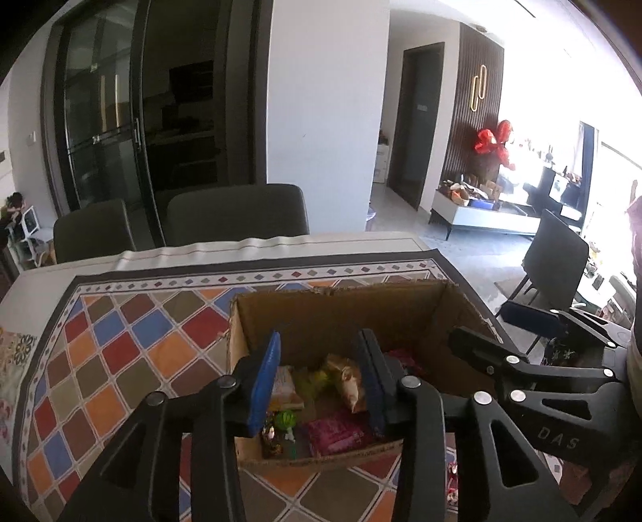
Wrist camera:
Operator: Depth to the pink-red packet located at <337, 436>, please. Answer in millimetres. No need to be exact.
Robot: 228 mm.
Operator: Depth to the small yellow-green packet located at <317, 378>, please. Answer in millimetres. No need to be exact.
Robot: 278 mm.
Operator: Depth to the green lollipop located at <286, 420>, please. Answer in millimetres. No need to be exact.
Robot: 234 mm.
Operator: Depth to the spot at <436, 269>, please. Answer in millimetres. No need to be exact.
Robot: 525 mm.
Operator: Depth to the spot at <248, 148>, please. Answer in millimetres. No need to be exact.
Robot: 1170 mm.
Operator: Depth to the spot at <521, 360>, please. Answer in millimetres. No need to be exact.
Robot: 82 mm.
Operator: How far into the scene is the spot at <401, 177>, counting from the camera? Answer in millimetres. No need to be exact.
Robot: 3152 mm.
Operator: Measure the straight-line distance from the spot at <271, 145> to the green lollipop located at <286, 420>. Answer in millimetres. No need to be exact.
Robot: 1192 mm.
